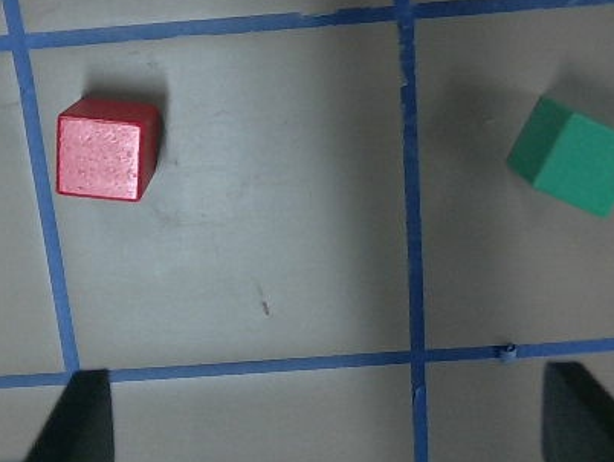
Estimate the gripper-frame move that brings the fingertips to the red block. Report lengths in cm.
Left by 10.4 cm, up by 2.3 cm and forward by 24.3 cm
